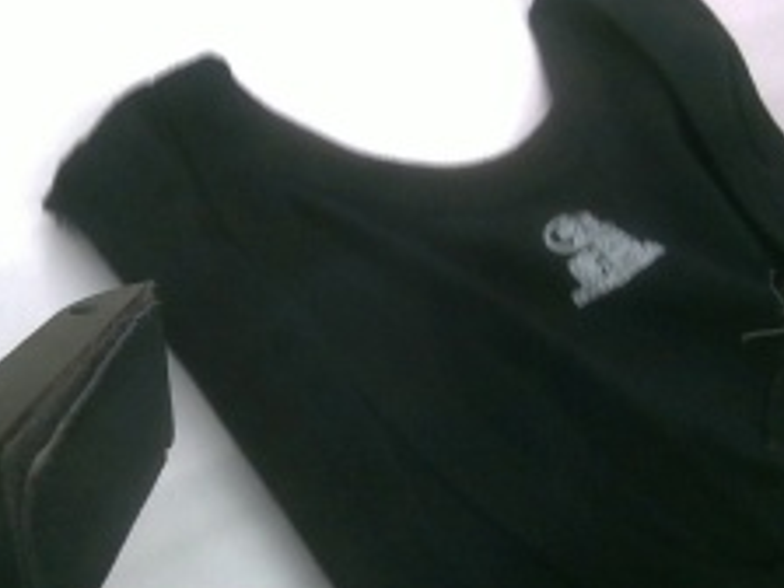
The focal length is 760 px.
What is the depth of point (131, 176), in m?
0.17
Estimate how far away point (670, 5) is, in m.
0.25
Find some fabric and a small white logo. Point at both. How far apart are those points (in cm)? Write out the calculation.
Fabric: at (439, 383), depth ≈ 16.3 cm
Small white logo: at (600, 260), depth ≈ 19.5 cm
Gap in the image plane ≈ 5.1 cm
Depth gap = 19.5 - 16.3 = 3.2 cm
Straight-line distance = √(gap in the image plane² + depth gap²) = √(5.1² + 3.2²) = 6.0 cm
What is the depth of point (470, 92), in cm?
21.5
